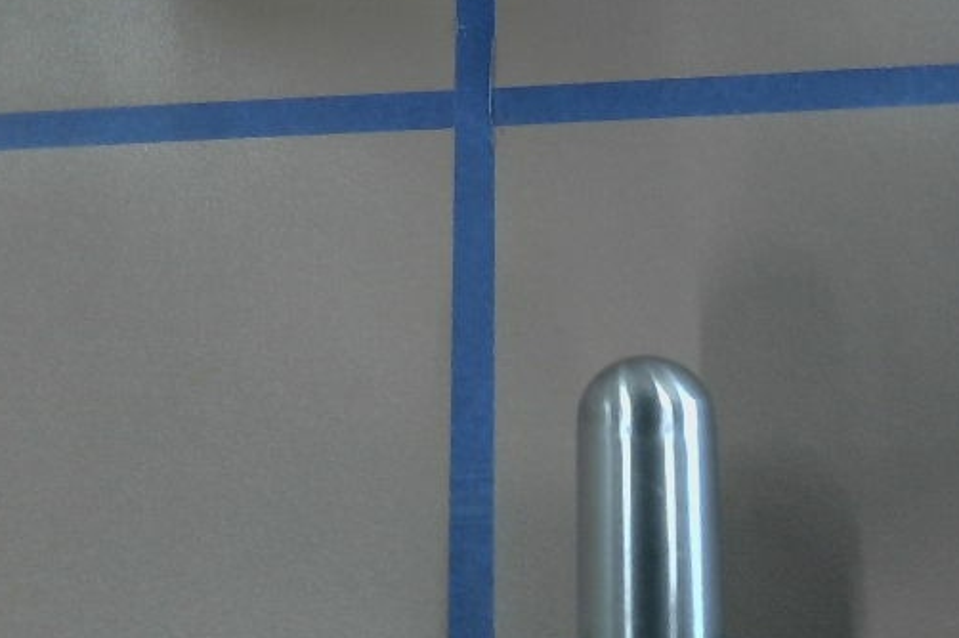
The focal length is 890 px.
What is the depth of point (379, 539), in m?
0.194
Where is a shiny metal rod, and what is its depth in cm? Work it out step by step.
Pixel: (650, 579)
Opposite edges: (579, 515), (715, 515)
Size in the image = 715 − 579 = 136 px
True size ≈ 2.3 cm
Distance = focal length × true size ÷ size in the image = 890 × 2.3 ÷ 136 = 15.1 cm
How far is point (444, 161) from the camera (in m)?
0.212
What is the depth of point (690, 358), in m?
0.197
